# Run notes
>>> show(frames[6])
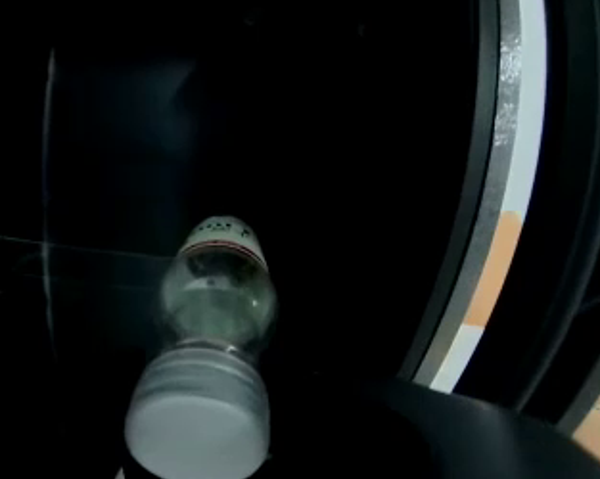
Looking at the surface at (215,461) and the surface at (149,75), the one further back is the surface at (149,75).
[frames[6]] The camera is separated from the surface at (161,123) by 296 mm.
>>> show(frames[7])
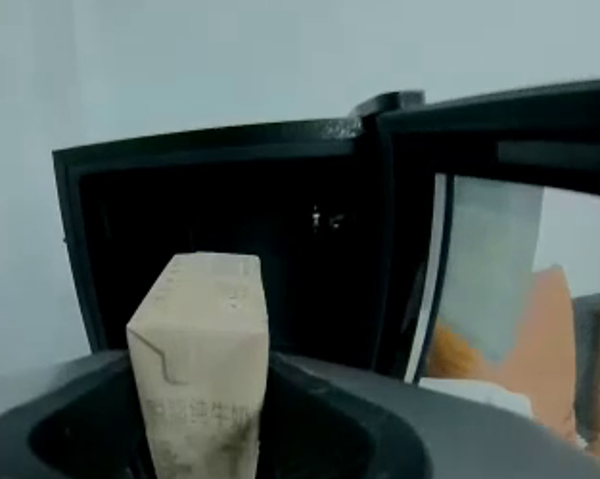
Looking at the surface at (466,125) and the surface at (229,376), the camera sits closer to the surface at (229,376).
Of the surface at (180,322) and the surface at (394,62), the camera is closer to the surface at (180,322).
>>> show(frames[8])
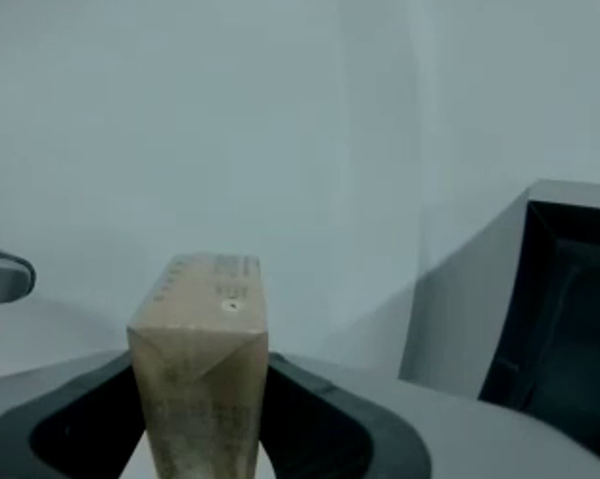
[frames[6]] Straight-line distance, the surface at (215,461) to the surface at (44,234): 385 mm.
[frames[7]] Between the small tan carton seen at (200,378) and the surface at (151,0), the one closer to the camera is the small tan carton seen at (200,378).
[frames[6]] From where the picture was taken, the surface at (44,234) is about 283 mm away.
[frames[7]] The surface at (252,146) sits 235 mm from the camera.
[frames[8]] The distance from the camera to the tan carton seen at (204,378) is 75 mm.
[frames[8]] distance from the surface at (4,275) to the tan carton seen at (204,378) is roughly 139 mm
